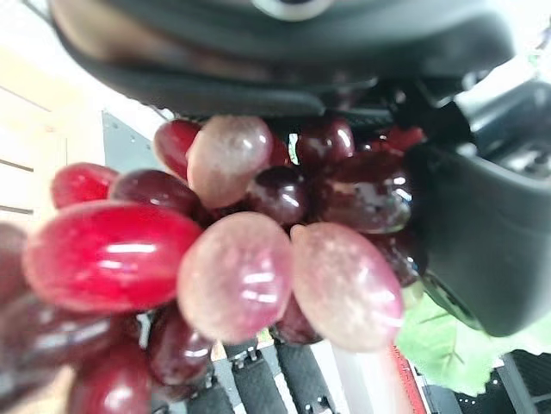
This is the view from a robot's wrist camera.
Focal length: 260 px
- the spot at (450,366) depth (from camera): 4.9 inches
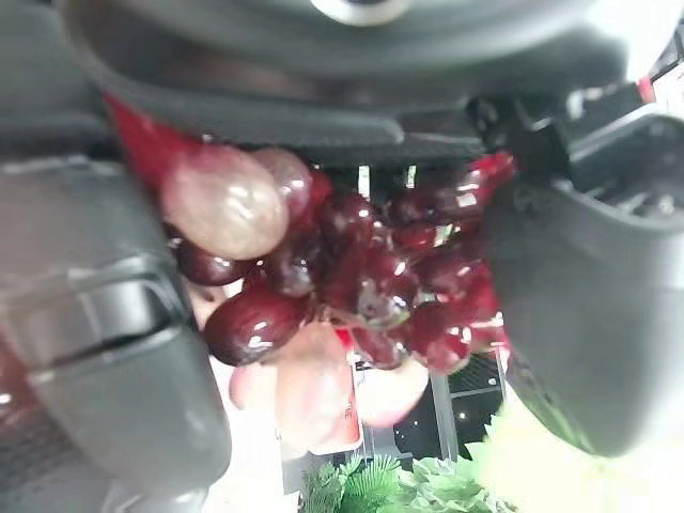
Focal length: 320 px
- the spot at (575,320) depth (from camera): 2.7 inches
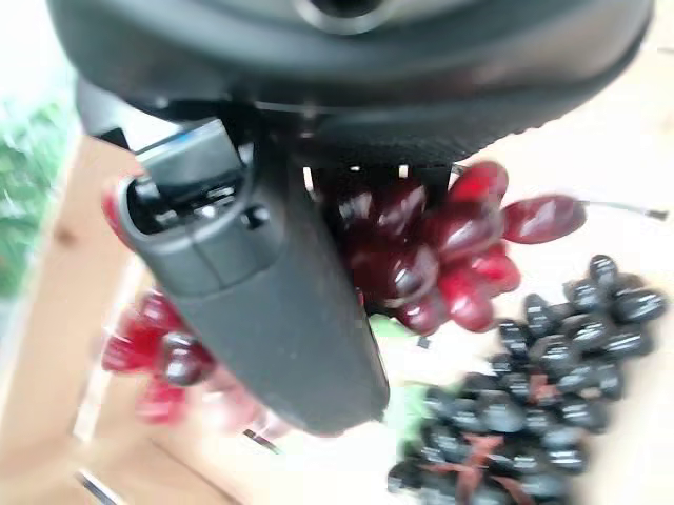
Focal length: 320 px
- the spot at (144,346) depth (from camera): 5.3 inches
